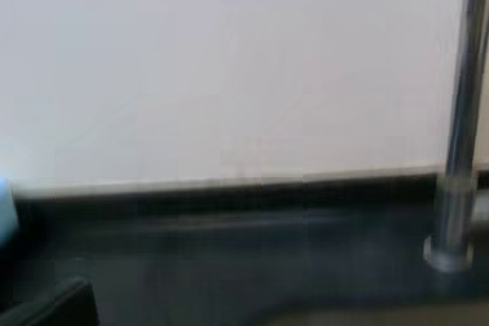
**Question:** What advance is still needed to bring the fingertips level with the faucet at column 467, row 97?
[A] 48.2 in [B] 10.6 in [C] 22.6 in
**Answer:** [B] 10.6 in

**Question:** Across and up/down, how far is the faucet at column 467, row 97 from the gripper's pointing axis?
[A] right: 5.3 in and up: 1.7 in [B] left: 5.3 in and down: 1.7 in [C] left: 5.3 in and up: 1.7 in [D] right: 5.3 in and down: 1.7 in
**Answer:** [D] right: 5.3 in and down: 1.7 in

